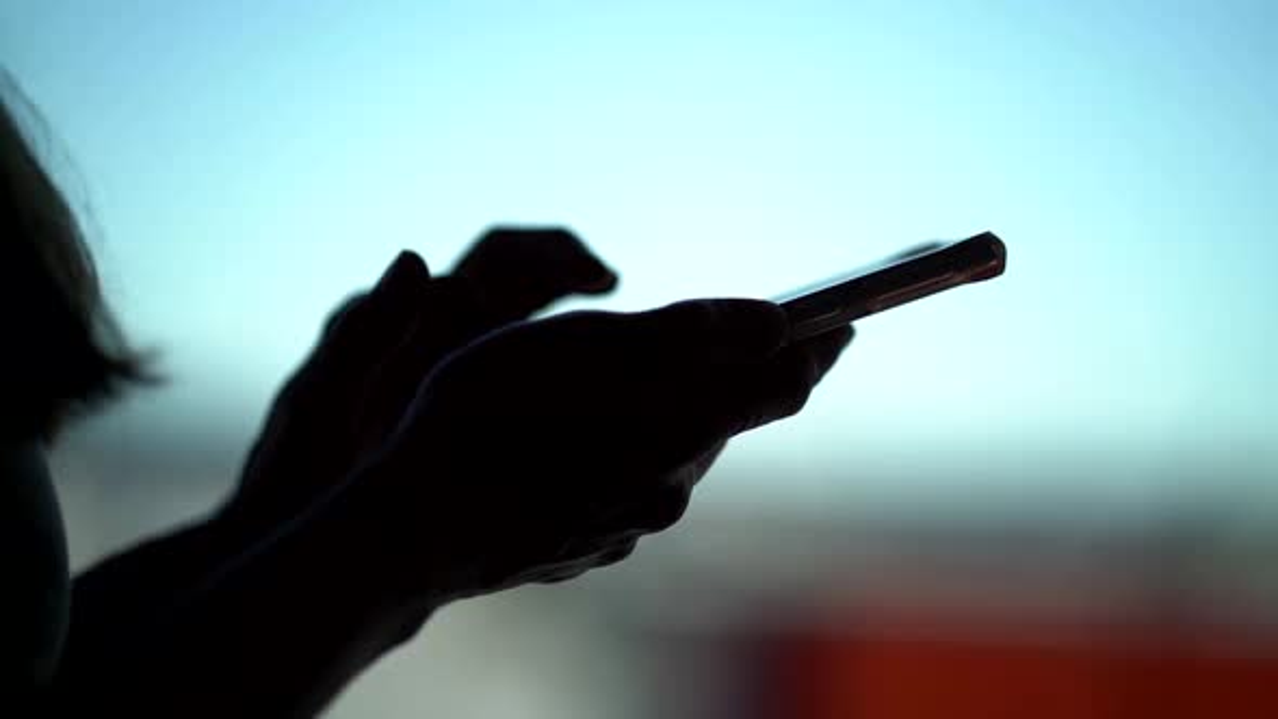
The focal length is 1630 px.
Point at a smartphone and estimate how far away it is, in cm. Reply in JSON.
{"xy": [893, 284], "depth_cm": 49.9}
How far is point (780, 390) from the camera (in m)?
0.489
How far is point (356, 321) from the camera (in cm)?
58.5
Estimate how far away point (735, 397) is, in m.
0.481
